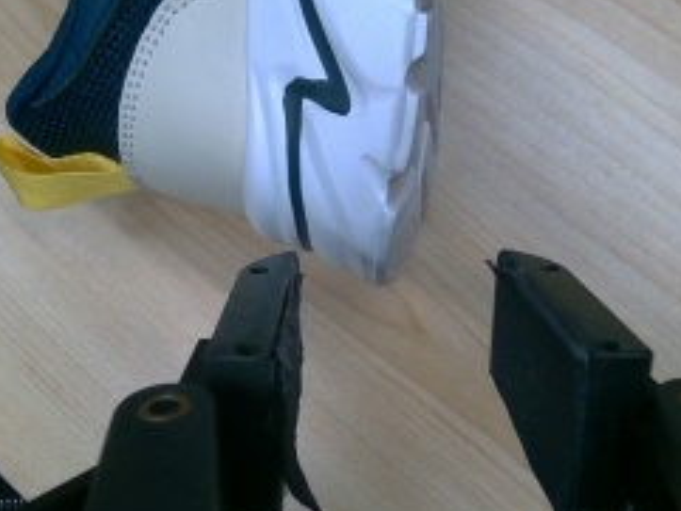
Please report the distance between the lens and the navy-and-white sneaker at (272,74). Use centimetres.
12.1 centimetres
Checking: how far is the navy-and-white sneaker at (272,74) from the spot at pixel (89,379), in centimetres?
12.2 centimetres
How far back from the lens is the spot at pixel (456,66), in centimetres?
19.2 centimetres
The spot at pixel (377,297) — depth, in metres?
0.188 metres
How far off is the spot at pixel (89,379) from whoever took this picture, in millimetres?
192 millimetres
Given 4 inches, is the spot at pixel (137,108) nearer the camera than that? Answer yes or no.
No
